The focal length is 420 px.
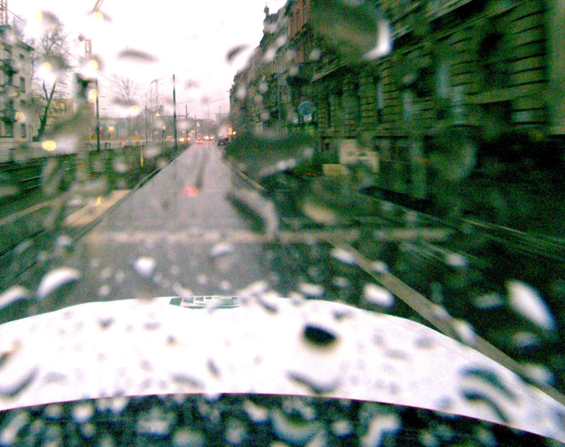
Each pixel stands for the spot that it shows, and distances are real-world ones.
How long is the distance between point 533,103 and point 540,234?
29.5ft

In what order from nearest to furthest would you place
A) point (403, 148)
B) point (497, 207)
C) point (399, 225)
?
1. point (399, 225)
2. point (497, 207)
3. point (403, 148)

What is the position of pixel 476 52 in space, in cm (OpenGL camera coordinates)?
(724, 649, -1697)

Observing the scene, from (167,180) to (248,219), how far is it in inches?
1851

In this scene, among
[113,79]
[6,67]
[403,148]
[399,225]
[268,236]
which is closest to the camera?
[268,236]

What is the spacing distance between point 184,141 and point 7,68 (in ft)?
78.5

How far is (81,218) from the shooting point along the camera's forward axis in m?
7.73

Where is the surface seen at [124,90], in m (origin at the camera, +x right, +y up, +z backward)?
(-7.37, 5.97, -18.13)

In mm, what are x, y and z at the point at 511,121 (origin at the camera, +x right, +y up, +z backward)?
(8720, 4079, -18172)

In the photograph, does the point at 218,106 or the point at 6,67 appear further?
the point at 218,106

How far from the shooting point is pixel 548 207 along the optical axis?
977 centimetres

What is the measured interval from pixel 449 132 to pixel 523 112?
4371 mm

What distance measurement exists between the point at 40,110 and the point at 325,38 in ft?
192

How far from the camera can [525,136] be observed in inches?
527

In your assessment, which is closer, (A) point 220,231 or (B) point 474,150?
(A) point 220,231

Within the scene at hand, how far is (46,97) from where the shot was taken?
58.6 meters

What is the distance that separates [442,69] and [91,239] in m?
18.3

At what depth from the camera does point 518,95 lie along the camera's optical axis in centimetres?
1524

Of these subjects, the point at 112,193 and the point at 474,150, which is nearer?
the point at 112,193

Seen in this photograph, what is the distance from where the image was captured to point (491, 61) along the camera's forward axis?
17132mm

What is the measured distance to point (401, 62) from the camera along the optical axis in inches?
877

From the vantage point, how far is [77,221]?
24.4 ft

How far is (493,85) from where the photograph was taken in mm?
16927
